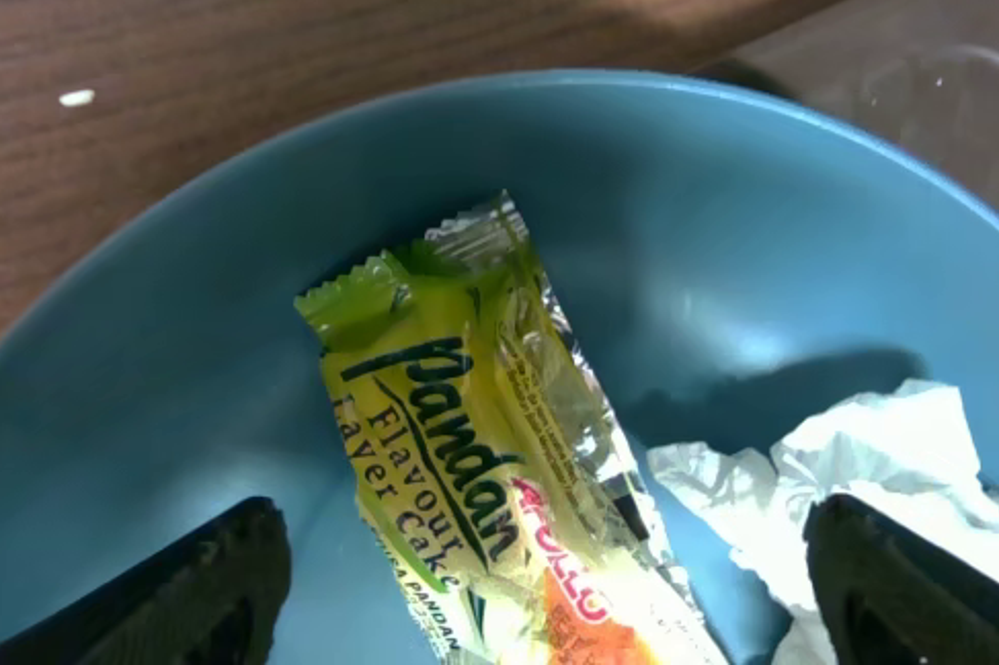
### Which side of the image, right or left, is farther from the brown tray at (975, 60)? Answer in JSON.
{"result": "left"}

### If the arm adds an item to the left end of the row formed by the white tissue at (883, 450) and the snack wrapper at (505, 503), which one does it go next to, the white tissue at (883, 450) or the snack wrapper at (505, 503)? Answer in JSON.
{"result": "the snack wrapper"}

### After rotating the image 180 degrees, is the white tissue at (883, 450) on the left or right of the snack wrapper at (505, 503)? Answer in JSON.
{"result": "left"}

